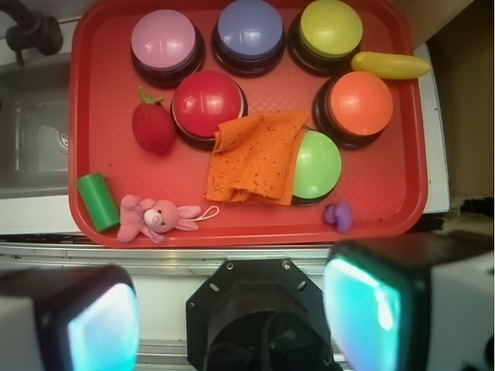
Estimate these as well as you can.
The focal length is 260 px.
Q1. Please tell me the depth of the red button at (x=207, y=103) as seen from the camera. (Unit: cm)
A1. 25.3cm

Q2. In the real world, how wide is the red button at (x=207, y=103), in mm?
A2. 74mm

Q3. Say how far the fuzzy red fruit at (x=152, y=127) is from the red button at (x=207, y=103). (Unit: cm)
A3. 5.9cm

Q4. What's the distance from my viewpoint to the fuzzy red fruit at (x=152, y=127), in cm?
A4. 24.6cm

